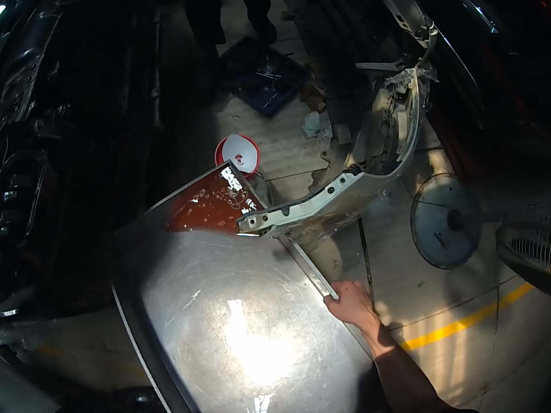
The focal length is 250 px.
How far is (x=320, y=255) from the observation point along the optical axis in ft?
3.588

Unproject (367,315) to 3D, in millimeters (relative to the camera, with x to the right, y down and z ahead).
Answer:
(167, 194, 395)

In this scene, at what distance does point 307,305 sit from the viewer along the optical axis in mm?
561

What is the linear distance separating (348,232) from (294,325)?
0.627 metres

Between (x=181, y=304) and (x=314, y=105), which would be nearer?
(x=181, y=304)

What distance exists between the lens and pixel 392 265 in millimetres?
1032

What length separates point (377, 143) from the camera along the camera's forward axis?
73.8 centimetres

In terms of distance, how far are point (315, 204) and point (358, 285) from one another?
0.184m

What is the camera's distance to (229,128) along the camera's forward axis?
118.3 cm

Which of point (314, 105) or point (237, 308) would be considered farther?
point (314, 105)

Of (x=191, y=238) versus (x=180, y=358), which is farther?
(x=191, y=238)

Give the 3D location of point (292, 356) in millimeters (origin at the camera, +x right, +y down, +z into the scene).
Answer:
(44, 347, 500)

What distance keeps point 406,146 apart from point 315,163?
596 mm

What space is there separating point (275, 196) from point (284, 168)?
0.459ft

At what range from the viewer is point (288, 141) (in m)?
1.154

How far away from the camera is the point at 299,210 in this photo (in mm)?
446

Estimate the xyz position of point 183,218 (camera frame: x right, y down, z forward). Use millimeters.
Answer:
(-268, 35, 695)

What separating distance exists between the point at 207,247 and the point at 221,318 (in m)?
0.205

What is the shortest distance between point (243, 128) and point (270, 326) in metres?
0.923

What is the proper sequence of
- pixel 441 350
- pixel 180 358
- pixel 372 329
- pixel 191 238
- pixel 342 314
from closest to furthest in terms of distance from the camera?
1. pixel 372 329
2. pixel 342 314
3. pixel 180 358
4. pixel 191 238
5. pixel 441 350

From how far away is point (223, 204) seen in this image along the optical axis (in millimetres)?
693

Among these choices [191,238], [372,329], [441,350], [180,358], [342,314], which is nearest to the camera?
[372,329]

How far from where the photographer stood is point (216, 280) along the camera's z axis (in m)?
0.617
